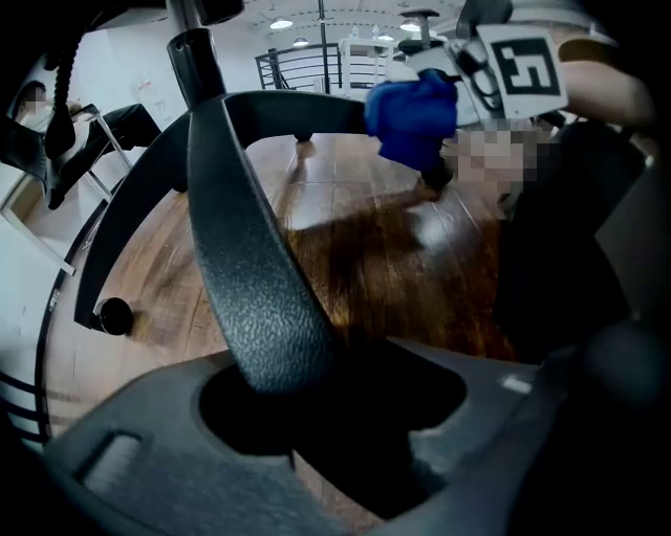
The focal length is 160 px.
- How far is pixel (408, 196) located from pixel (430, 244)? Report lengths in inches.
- 4.1 inches.
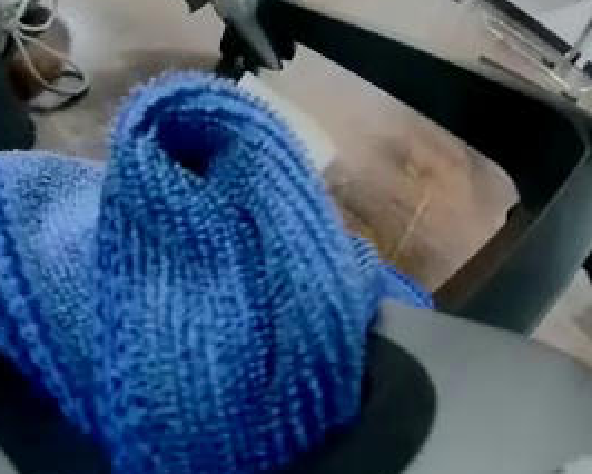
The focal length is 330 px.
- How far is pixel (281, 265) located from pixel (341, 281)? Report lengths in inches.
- 0.5 inches.
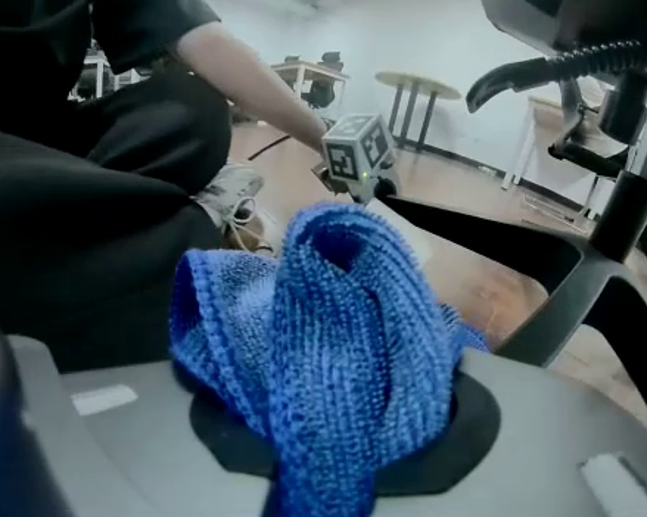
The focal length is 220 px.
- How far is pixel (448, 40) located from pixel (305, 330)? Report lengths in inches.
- 133.0 inches.
